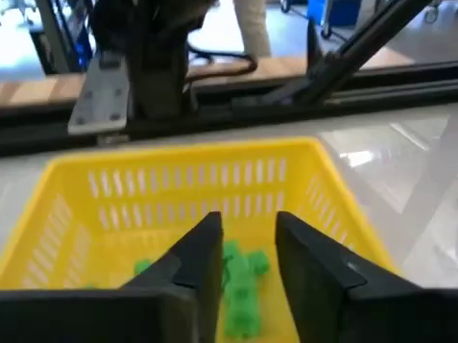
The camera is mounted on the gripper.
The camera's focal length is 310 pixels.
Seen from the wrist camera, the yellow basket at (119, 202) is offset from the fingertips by 7 cm left.
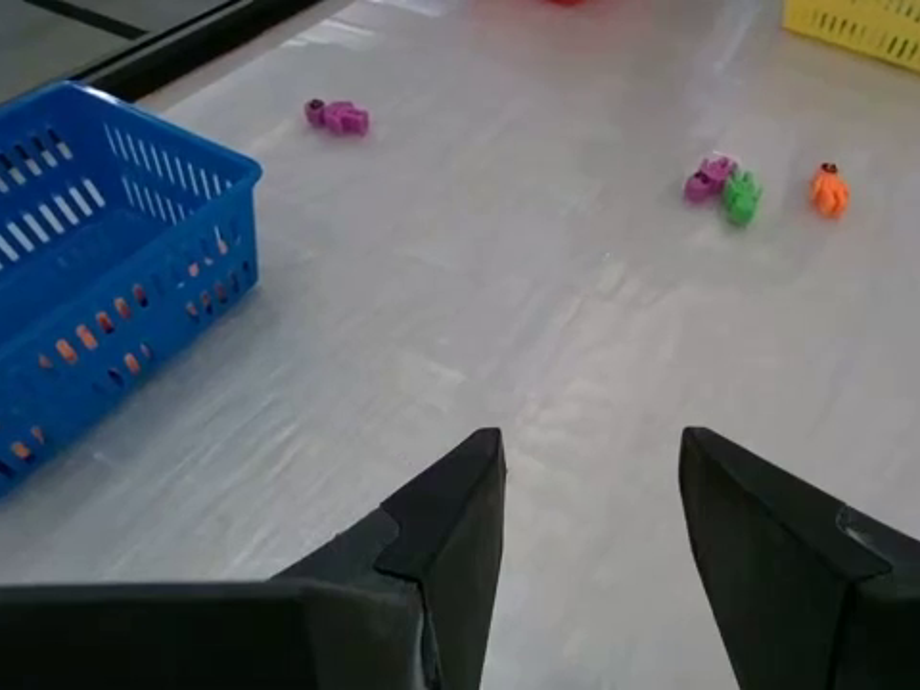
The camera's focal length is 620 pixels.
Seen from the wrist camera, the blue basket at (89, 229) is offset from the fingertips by 20 cm left.
